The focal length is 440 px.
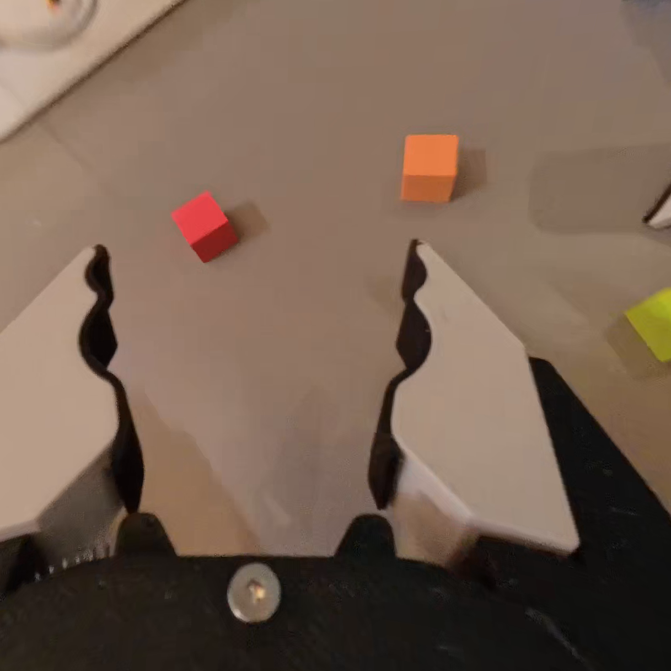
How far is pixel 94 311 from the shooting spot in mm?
92

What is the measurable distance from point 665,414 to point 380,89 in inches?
8.88

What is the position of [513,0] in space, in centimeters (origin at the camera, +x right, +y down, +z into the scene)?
(11.0, -21.7, 28.7)

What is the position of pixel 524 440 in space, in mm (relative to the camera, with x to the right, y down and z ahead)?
(29, 16, 81)

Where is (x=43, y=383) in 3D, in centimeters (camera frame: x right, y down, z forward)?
(-5.4, 0.9, 7.5)

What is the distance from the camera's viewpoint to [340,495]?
218 mm

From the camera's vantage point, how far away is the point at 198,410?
9.05 inches

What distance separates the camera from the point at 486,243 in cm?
24.6

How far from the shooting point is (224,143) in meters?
0.272

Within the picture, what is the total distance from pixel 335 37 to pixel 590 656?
0.335 m

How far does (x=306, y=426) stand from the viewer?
0.226m

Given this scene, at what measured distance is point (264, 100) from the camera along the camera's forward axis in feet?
0.915

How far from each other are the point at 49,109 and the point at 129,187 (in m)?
0.110

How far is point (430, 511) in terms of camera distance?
73 millimetres

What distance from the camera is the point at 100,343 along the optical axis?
9.3cm
